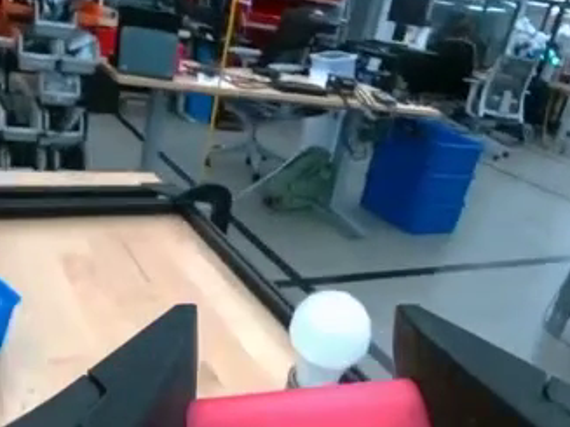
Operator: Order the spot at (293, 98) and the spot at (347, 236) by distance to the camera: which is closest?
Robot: spot at (293, 98)
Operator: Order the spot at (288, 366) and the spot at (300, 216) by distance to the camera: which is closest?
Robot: spot at (288, 366)
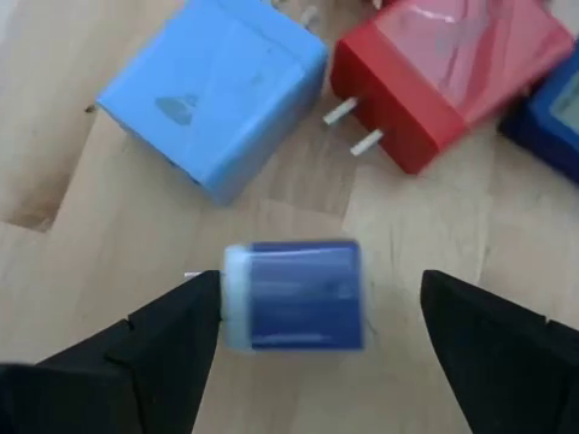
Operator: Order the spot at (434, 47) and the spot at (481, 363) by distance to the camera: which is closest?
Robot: spot at (481, 363)
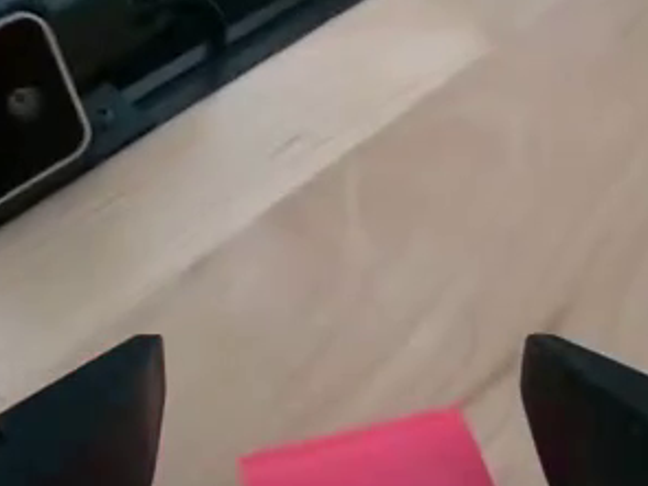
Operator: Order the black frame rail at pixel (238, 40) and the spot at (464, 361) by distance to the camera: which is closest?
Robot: spot at (464, 361)
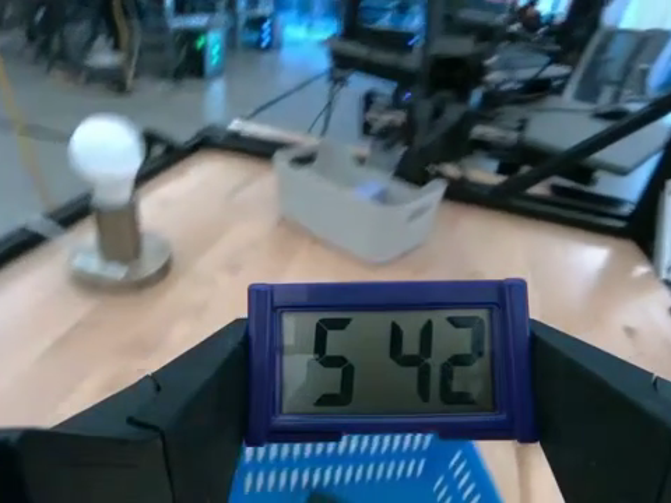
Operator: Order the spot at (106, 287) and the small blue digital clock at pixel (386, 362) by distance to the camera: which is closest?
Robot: small blue digital clock at pixel (386, 362)
